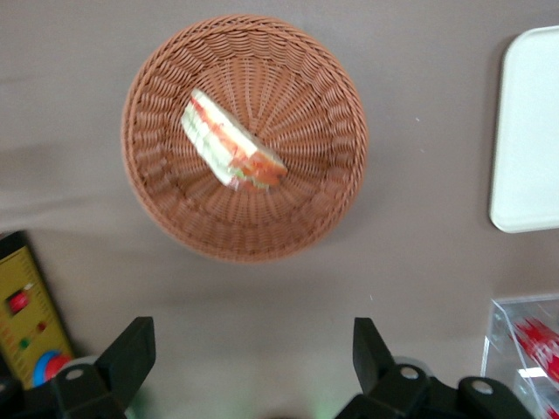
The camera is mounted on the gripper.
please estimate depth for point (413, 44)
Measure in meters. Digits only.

0.421

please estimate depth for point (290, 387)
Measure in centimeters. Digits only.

59.7

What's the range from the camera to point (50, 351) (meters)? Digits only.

0.502

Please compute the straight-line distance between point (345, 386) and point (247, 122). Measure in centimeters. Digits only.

47.9

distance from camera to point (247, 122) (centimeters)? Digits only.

43.7

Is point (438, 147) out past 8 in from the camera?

Yes

